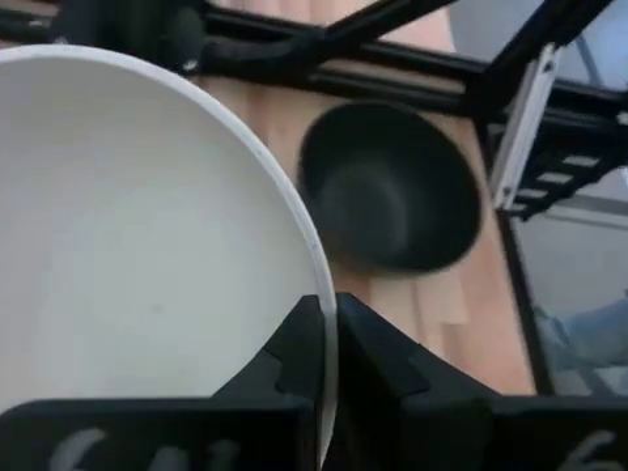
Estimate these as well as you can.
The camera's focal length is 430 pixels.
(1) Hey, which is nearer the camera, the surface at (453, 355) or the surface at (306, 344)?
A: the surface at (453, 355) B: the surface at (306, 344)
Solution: B: the surface at (306, 344)
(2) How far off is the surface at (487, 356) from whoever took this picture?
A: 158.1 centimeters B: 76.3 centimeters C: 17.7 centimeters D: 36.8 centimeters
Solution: D: 36.8 centimeters
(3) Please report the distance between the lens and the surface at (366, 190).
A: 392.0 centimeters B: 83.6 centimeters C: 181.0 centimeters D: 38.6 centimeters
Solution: D: 38.6 centimeters
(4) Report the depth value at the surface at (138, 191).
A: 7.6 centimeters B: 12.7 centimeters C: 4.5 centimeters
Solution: B: 12.7 centimeters
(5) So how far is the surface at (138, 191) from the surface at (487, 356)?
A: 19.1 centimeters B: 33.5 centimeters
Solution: B: 33.5 centimeters
